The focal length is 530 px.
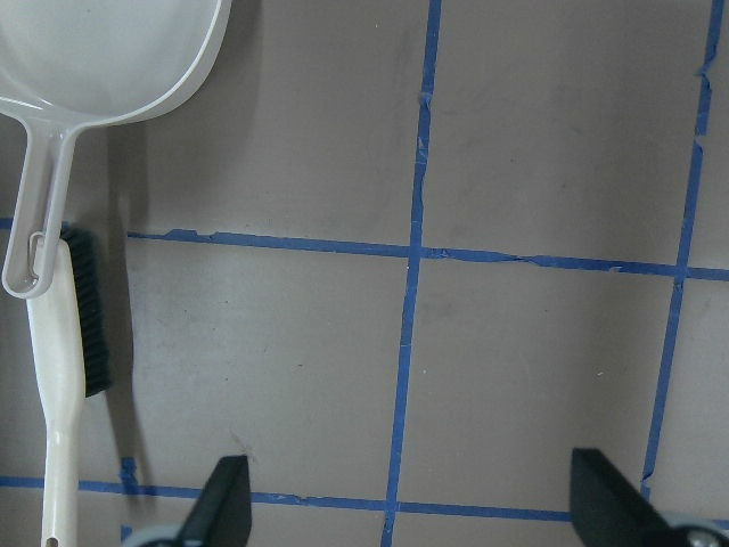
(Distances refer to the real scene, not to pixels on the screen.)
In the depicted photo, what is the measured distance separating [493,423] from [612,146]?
265mm

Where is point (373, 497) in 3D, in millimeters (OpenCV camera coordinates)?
(6, 209, 495)

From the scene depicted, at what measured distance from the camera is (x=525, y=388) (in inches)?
18.93

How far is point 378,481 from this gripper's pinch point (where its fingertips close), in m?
0.359

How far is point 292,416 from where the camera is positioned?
483mm

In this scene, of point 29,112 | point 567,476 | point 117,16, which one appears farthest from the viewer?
point 567,476

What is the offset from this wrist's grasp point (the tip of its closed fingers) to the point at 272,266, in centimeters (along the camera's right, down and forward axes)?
(-9.4, -6.4, 30.3)

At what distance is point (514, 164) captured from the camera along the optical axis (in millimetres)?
452

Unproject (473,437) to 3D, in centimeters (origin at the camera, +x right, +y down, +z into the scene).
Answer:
(9.8, 15.0, 48.7)

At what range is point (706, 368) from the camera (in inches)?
18.90

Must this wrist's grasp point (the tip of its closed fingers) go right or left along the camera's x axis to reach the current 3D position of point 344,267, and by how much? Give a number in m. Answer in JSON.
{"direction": "left", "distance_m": 0.031}

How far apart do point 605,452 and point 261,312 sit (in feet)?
1.122

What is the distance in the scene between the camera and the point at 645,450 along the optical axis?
49.1cm

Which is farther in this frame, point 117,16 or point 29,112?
point 117,16

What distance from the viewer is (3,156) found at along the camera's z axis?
44.8cm

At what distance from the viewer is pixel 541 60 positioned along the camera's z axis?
1.442 ft

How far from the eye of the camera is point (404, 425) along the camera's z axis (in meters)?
0.485

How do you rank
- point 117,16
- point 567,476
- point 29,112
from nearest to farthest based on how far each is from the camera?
point 29,112 → point 117,16 → point 567,476

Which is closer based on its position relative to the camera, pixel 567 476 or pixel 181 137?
pixel 181 137

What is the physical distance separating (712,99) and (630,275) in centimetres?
16.1

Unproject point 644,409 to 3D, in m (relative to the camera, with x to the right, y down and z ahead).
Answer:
(0.254, 0.125, 0.485)

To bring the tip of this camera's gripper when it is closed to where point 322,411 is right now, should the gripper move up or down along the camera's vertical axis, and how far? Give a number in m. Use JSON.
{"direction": "down", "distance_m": 0.068}

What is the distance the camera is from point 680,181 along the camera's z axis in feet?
1.493

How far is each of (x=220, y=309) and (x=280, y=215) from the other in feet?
0.324

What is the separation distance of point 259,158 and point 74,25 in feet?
0.598

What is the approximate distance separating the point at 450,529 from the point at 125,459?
309 millimetres
